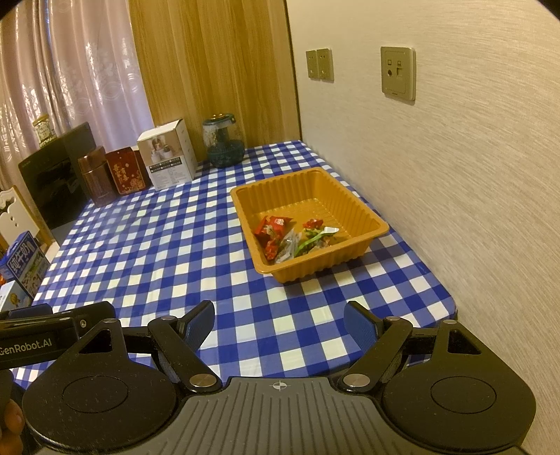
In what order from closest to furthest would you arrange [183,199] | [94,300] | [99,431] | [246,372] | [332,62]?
[99,431] → [246,372] → [94,300] → [332,62] → [183,199]

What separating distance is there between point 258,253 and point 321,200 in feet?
0.85

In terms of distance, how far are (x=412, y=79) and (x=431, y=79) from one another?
0.04 metres

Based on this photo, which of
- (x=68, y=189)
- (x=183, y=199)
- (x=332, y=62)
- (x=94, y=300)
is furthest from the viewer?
(x=68, y=189)

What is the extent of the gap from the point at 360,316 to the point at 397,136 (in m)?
0.39

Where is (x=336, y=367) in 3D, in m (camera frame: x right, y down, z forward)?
(0.071, 0.155, 0.293)

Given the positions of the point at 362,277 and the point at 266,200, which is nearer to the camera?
the point at 362,277

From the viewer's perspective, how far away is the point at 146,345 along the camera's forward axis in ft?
0.27

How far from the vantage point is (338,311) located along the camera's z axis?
1.169 ft

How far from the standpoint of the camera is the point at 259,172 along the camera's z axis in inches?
29.54

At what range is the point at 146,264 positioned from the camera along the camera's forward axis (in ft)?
1.65

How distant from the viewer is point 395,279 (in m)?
0.38

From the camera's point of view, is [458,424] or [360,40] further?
[360,40]

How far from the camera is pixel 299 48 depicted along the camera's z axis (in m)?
0.66

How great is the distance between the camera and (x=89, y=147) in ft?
3.07

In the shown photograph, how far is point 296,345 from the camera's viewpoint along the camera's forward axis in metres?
0.33

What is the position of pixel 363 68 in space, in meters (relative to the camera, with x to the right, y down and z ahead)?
(0.163, -0.335, 0.404)

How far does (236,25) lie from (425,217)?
0.80m

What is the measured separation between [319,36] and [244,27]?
0.30 meters

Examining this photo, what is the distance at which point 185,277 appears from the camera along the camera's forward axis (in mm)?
458

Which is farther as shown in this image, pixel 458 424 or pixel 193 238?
pixel 193 238

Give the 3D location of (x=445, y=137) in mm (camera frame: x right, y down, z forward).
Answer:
(224, -141, 281)

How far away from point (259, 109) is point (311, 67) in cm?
26.4
